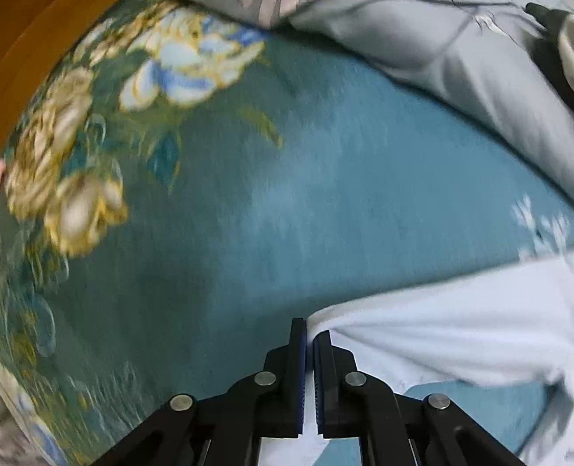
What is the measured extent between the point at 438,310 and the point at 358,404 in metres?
0.08

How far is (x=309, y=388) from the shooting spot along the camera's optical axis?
90 millimetres

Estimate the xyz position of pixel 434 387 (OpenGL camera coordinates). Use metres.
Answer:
(0.087, -0.091, -0.122)

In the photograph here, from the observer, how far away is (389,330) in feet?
0.36

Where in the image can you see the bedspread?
[235, 208]

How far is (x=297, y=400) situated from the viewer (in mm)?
64

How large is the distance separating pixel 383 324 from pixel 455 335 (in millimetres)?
46

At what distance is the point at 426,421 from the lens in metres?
0.05

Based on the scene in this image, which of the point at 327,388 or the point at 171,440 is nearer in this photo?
the point at 171,440

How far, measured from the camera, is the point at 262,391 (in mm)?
65

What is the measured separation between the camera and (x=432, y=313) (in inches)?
4.44

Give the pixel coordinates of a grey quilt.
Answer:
(432, 34)

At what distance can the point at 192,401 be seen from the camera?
59 millimetres

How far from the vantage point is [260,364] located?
135 millimetres

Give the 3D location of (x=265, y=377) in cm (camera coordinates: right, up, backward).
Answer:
(-0.7, -4.3, -7.2)

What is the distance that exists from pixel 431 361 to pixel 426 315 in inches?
1.12

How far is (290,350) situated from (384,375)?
0.211 ft
